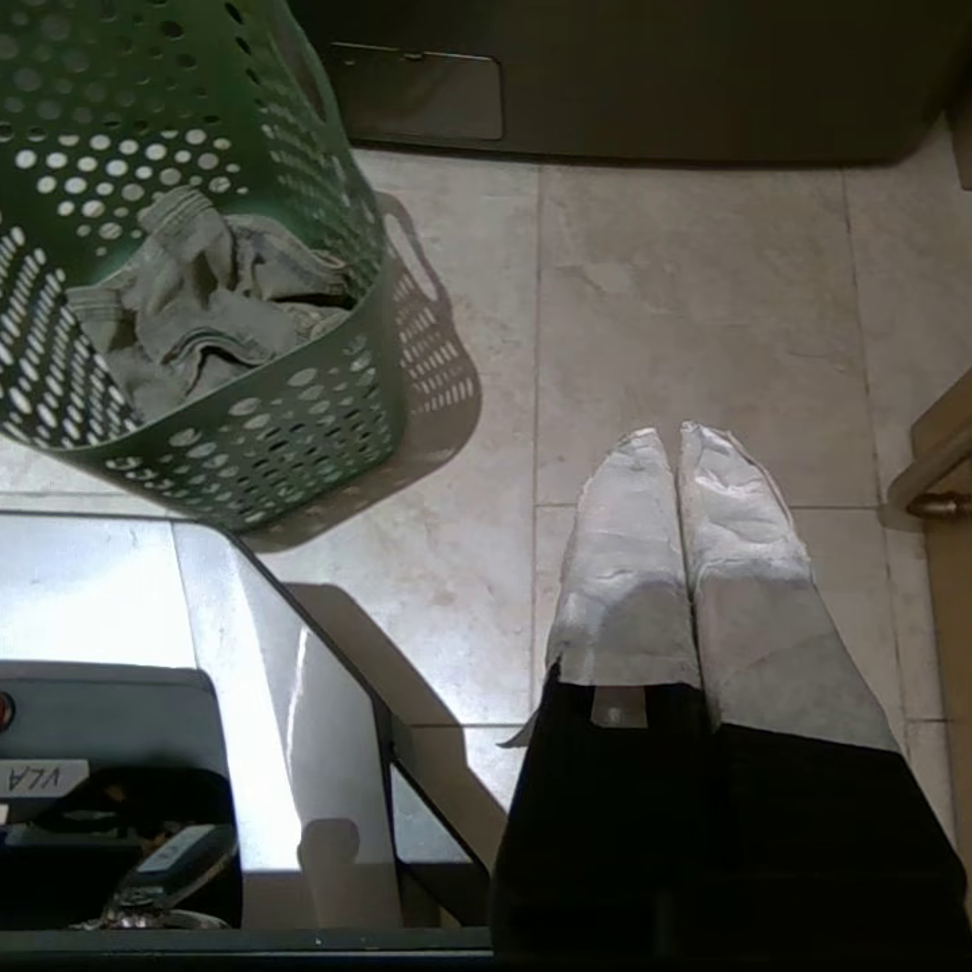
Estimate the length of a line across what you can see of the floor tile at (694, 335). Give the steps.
True size ≈ 32.0 cm
Opposite edges: (541, 334), (857, 337)
Size in pixels = √((857 − 541)² + (337 − 334)²) = 316 px
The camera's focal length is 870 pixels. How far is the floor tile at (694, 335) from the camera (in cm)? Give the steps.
Depth = focal length × true size ÷ size in pixels = 870 × 32.0 ÷ 316 = 88.1 cm
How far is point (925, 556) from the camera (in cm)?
81.6
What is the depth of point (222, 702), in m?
0.501
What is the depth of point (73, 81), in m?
0.685
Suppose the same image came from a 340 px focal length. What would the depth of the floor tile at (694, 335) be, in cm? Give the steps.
Depth = focal length × true size ÷ size in pixels = 340 × 32.0 ÷ 316 = 34.4 cm
